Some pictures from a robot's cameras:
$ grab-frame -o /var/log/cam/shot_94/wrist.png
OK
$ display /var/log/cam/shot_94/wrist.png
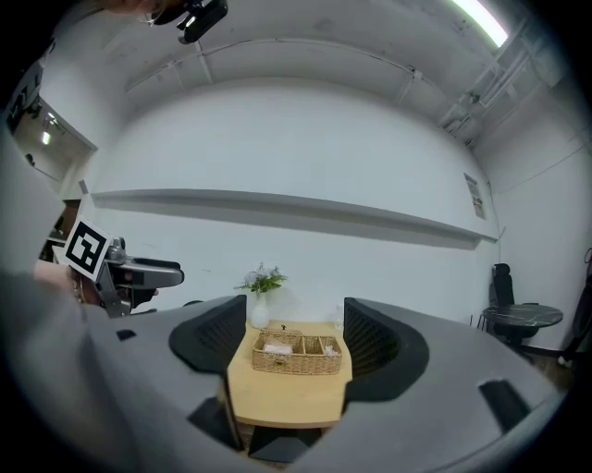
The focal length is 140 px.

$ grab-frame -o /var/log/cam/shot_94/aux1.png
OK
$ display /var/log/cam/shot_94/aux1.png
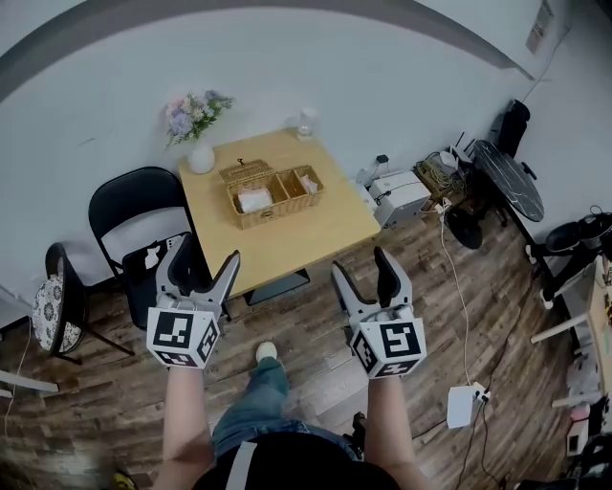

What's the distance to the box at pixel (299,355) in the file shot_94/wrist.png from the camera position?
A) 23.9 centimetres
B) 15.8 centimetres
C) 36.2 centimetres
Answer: C)
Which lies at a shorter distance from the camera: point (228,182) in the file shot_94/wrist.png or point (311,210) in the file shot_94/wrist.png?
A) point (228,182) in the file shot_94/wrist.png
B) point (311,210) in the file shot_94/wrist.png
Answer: A)
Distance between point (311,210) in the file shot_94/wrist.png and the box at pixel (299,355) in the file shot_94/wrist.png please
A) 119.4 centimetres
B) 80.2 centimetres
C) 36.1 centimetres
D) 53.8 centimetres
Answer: B)
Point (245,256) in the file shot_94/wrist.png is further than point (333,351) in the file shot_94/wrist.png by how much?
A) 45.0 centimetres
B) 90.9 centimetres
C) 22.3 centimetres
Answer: A)
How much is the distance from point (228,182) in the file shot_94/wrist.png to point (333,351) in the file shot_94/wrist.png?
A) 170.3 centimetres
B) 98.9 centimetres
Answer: B)
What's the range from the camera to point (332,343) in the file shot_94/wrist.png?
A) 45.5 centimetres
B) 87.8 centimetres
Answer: A)
